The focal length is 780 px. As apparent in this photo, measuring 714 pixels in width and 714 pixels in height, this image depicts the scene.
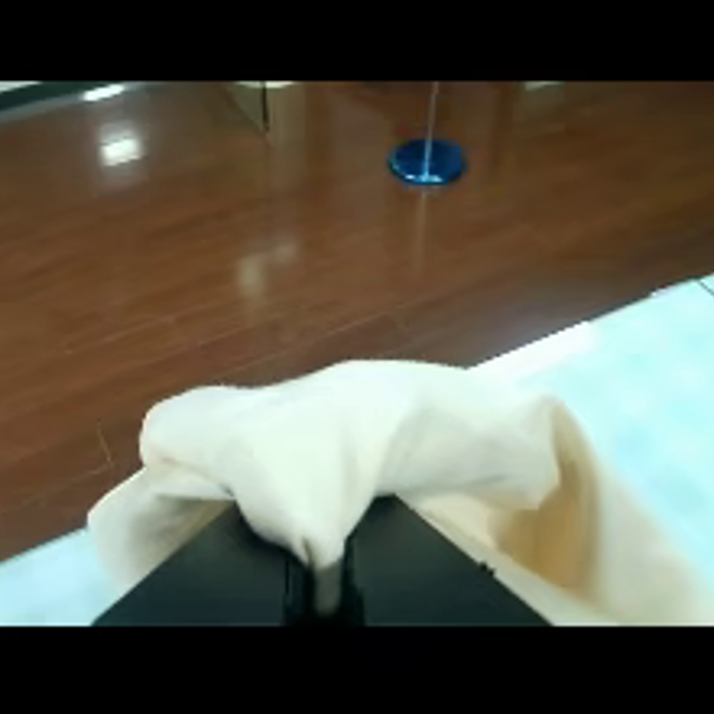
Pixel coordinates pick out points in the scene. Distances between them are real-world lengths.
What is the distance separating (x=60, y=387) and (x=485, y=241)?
3.975ft

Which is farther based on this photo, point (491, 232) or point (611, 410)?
point (491, 232)

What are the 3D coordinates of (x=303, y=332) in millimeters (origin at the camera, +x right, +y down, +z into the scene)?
(-136, -62, 1979)

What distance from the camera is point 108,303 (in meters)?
2.043

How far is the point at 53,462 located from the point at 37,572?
1036 millimetres

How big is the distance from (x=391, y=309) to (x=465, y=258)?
30.2 centimetres

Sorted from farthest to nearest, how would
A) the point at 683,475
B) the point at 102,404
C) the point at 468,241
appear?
the point at 468,241
the point at 102,404
the point at 683,475

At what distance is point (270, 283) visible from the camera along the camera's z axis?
210.3 cm

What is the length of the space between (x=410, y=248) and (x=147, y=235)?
2.486ft

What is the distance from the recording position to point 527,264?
2166 mm

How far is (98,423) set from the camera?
5.780ft

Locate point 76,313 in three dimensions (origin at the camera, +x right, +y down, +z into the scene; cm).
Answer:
(-73.3, -11.5, 201.8)

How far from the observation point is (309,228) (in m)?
2.265

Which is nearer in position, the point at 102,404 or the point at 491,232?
the point at 102,404

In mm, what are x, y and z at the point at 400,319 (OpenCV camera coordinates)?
(112, -96, 2012)

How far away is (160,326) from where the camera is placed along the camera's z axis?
78.28 inches

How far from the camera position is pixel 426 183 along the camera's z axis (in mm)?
2413

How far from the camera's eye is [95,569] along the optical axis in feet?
2.347

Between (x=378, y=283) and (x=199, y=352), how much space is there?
1.696 feet

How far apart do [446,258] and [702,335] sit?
130.7cm

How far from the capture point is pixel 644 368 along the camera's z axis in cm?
88.0

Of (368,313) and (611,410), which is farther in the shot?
(368,313)

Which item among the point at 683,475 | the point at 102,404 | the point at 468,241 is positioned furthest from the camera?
the point at 468,241
